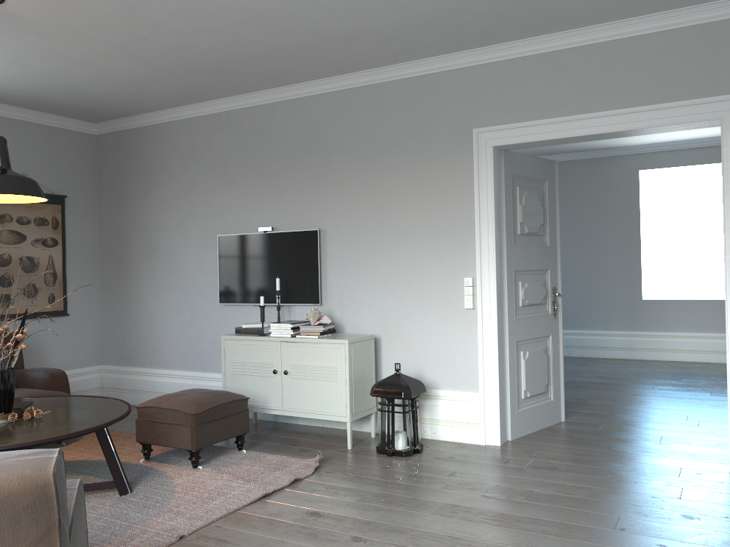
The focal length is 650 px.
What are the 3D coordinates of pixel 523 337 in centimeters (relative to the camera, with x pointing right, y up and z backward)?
(116, -46, -477)

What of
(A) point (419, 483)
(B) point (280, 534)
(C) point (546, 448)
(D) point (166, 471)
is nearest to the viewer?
(B) point (280, 534)

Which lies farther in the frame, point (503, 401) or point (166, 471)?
point (503, 401)

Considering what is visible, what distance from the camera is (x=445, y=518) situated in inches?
127

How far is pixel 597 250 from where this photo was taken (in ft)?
28.3

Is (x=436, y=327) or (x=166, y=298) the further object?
(x=166, y=298)

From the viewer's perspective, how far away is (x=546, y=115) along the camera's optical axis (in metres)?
4.32

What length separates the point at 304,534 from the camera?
307 centimetres

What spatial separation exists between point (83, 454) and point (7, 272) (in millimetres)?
2052

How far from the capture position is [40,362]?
5.96m

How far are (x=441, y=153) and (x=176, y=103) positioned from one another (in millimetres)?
2512

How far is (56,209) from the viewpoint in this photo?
6069 mm

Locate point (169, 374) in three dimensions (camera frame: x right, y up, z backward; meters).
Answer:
(-1.80, -0.93, -6.03)

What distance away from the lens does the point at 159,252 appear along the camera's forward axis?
6.11 m

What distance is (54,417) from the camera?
3.51m

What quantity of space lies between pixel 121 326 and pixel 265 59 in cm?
317

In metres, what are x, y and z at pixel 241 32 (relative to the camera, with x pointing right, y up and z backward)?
(-0.77, 1.51, -4.07)

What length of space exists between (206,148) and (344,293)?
1.90 m

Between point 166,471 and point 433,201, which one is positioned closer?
point 166,471

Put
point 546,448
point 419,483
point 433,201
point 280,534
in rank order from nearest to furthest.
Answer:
point 280,534 → point 419,483 → point 546,448 → point 433,201

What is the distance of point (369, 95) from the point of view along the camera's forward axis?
196 inches

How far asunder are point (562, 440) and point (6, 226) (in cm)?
488

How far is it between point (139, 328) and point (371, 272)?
260 cm
